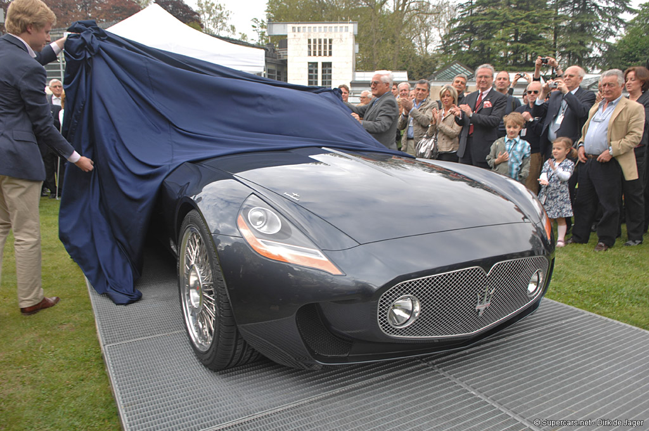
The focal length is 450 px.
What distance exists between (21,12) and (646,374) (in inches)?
152

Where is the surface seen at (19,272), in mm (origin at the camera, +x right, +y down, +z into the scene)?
(-1946, 362, 2871)

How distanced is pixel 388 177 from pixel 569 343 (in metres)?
1.29

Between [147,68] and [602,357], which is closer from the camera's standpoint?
[602,357]

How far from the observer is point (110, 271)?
9.78 ft

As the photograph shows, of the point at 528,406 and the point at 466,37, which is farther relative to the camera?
the point at 466,37

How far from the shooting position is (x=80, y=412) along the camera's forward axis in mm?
1953

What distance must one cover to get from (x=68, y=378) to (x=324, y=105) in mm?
2488

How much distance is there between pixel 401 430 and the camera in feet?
5.55

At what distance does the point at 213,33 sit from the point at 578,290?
50.7 meters

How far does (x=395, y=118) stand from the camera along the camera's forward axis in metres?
5.11

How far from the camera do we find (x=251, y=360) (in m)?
2.06

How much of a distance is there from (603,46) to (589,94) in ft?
151

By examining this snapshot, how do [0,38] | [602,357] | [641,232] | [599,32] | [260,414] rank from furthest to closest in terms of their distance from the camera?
[599,32] → [641,232] → [0,38] → [602,357] → [260,414]

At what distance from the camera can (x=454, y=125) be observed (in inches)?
214

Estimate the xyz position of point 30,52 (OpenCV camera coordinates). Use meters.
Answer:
(-1.81, -1.00, 2.78)

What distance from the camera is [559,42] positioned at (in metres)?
43.0

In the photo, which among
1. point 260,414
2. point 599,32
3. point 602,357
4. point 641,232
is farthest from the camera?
point 599,32

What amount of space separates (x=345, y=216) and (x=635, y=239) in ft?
14.3

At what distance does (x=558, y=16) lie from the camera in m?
42.9

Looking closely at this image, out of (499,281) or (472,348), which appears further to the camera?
(472,348)

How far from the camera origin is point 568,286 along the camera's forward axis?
351 cm

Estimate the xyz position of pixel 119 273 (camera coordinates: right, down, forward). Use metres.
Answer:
(-1.35, 0.38, 2.97)
